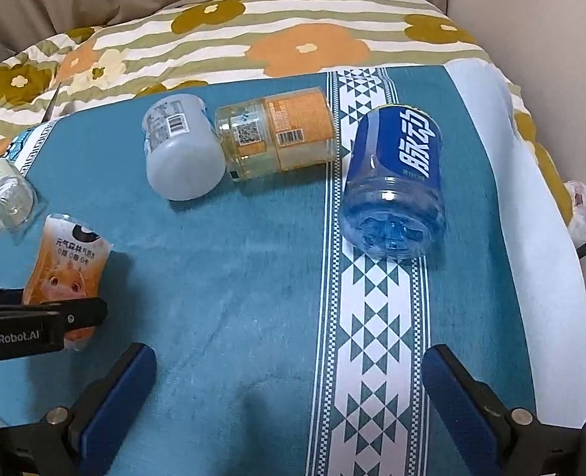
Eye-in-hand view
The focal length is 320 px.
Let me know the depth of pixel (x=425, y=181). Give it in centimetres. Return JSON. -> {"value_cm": 16.2}
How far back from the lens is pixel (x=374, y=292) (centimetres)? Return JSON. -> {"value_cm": 19.6}
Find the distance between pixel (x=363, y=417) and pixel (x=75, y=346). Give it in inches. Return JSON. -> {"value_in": 7.8}
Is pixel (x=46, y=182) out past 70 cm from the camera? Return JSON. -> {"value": false}
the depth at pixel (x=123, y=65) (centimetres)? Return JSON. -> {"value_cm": 79.4}
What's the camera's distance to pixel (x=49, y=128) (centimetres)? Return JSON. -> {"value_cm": 35.6}
